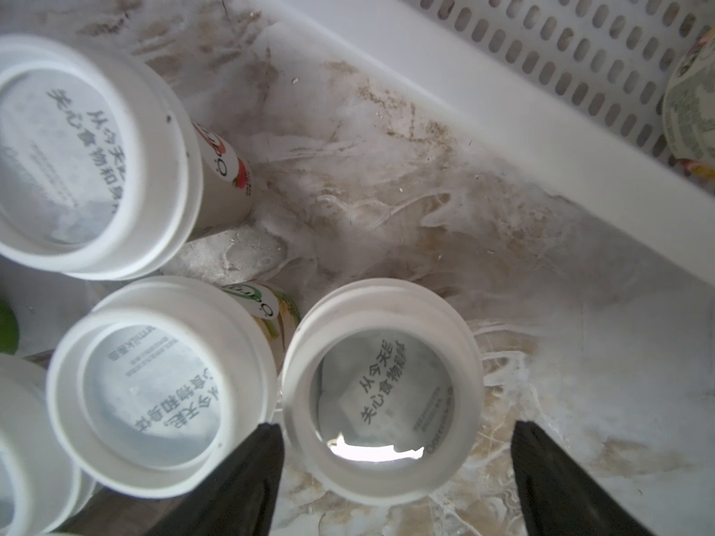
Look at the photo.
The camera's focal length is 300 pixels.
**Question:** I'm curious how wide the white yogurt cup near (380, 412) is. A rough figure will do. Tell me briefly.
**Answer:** About 6 cm across.

